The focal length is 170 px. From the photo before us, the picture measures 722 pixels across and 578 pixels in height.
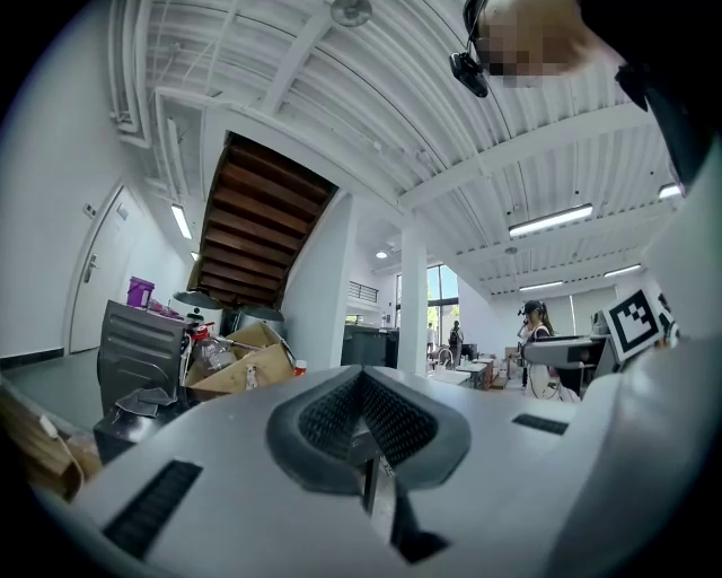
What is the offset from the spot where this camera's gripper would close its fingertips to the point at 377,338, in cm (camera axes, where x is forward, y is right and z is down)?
(152.9, 15.4, 45.7)

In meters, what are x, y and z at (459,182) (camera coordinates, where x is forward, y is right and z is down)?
(1.394, 0.979, -1.037)

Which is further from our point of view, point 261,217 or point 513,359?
point 513,359

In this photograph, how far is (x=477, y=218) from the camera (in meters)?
2.052

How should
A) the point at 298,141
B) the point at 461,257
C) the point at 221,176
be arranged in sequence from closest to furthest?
the point at 298,141 < the point at 221,176 < the point at 461,257

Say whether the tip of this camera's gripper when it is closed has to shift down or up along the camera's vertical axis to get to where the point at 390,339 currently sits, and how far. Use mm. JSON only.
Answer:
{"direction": "down", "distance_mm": 557}

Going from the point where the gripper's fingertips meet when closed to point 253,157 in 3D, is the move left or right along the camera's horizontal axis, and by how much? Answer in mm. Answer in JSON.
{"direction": "left", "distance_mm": 1030}

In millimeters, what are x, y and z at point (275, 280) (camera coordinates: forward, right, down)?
(2505, -1335, -97)

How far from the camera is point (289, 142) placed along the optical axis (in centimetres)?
109.3

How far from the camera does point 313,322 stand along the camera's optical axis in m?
1.633

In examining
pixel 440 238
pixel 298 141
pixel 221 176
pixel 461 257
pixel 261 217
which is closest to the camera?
pixel 298 141

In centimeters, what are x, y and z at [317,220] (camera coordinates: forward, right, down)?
(191.1, -51.5, -78.5)

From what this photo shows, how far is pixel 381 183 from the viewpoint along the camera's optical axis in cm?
167.0

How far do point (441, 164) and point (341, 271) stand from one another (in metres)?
1.502

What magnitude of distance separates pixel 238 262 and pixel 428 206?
264.3cm

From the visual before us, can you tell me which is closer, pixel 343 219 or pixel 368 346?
pixel 368 346

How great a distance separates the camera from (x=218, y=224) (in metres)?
1.564

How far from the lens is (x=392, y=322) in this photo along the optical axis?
4545 mm

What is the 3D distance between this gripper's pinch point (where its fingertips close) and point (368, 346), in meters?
1.523

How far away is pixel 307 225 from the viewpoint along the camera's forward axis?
201.5 cm

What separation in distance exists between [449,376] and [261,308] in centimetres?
233.5

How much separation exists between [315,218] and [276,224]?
1.555 feet

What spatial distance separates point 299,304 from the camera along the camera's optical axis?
6.780ft

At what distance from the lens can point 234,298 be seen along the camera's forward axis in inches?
88.61

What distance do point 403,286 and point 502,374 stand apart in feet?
14.068

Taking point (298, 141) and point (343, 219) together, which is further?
point (343, 219)

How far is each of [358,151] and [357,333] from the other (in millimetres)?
1739
